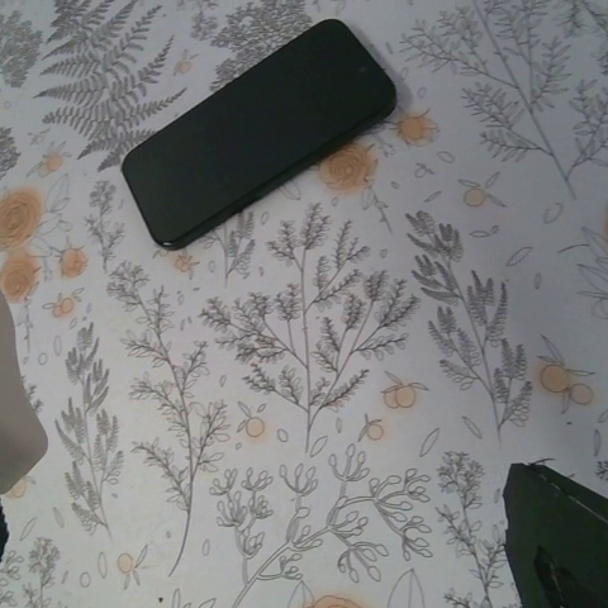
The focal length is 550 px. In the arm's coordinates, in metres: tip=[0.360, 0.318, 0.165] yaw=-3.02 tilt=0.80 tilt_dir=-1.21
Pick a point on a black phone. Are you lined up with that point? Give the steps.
Black phone: at (314, 94)
Going straight down, the gripper lands at: (348, 498)
Gap right in the picture ≈ -0.005 m
Gap up in the picture ≈ 0.200 m
Picture right, in the arm's axes = (cos(yaw), sin(yaw)) = (cos(-3.02), sin(-3.02)) = (-0.993, -0.121)
Picture up, in the arm's axes = (-sin(yaw), cos(yaw)) = (0.121, -0.993)
Move = gap right · picture right + gap up · picture up = -0.005 · (-0.993, -0.121) + 0.200 · (0.121, -0.993) = (0.029, -0.198) m
Target = tip + move = (0.360, 0.318) + (0.029, -0.198) = (0.389, 0.120) m
Length of the move = √(0.029² + (-0.198)²) = 0.200 m
Lined up (within 0.02 m)? 0.200 ≥ 0.02, so no
